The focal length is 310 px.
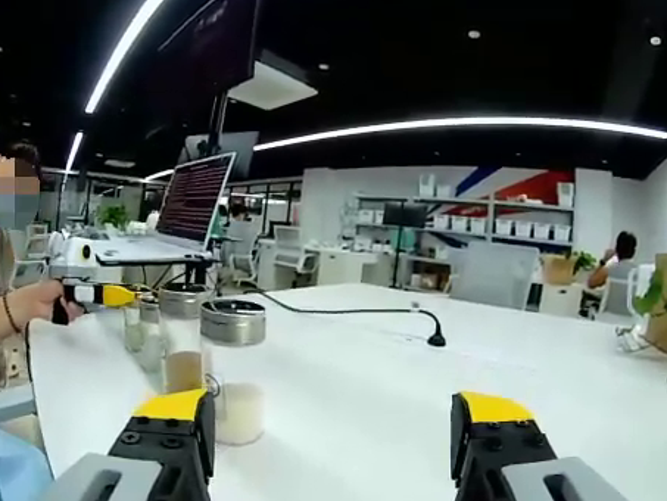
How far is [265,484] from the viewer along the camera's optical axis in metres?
0.177

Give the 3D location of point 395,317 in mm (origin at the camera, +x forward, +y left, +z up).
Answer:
(765, -157, -170)

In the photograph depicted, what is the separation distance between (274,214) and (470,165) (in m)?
3.700

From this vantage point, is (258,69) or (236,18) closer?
(236,18)

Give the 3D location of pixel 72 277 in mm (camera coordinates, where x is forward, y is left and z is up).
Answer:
(334, 382, -38)

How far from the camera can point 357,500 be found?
0.168 meters

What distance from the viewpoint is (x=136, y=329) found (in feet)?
1.128

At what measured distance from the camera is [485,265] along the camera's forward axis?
1.479 meters

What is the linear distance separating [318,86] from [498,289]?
2.968 meters

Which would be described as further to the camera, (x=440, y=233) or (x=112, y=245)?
(x=440, y=233)

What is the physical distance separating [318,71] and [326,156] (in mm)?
2746

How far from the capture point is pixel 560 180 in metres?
3.997

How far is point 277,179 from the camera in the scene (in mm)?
5886

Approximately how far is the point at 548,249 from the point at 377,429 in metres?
4.981

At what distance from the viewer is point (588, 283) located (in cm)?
206.9

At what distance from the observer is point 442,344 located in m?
0.540

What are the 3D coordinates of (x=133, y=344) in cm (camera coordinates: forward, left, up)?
(35.1, 27.9, -12.9)

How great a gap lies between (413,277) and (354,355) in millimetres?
5000

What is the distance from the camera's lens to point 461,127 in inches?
169.50

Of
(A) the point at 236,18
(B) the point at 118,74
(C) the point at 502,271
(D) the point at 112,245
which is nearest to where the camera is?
(A) the point at 236,18

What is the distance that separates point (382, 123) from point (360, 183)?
210.6 centimetres

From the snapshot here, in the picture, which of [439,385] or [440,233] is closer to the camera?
[439,385]

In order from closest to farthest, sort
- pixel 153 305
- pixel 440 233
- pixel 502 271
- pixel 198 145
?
pixel 153 305, pixel 502 271, pixel 198 145, pixel 440 233
